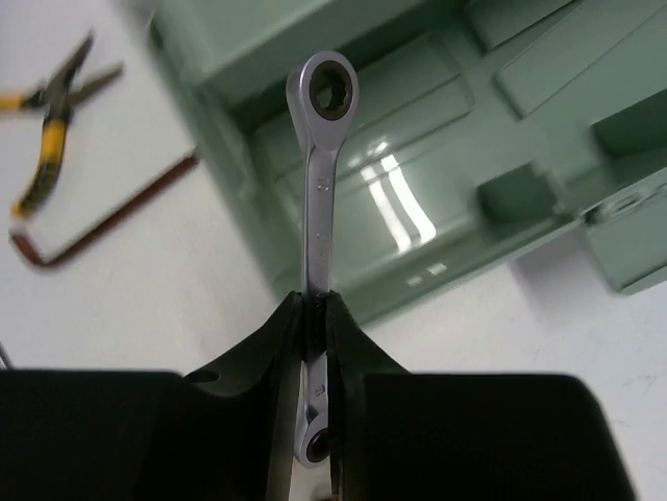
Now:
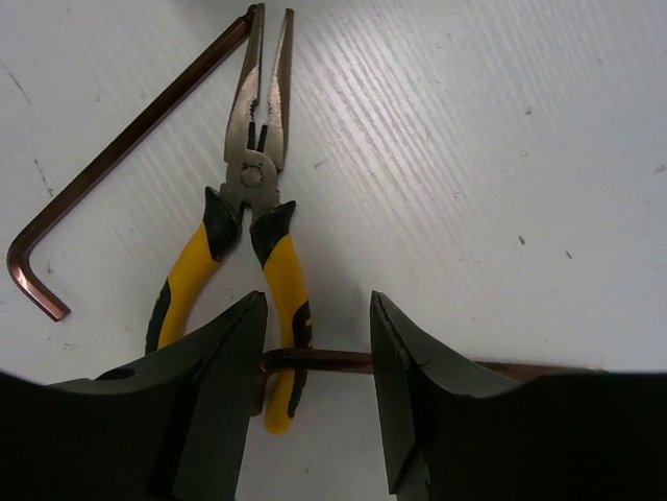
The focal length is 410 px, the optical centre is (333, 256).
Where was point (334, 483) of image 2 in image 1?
out of view
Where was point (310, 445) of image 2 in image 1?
out of view
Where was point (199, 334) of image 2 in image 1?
on the gripper
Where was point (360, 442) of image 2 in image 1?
out of view
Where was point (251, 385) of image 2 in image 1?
on the gripper
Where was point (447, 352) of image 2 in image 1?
on the gripper
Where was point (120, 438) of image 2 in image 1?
on the gripper
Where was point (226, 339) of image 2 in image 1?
on the gripper
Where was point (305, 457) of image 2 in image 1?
out of view
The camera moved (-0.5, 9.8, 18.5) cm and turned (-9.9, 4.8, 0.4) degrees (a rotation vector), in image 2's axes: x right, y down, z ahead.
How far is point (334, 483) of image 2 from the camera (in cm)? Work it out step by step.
In image 1: out of view, so can't triangulate
Depth ≈ 18.8 cm
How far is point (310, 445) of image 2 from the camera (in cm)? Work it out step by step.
In image 1: out of view, so can't triangulate
Depth ≈ 18.4 cm
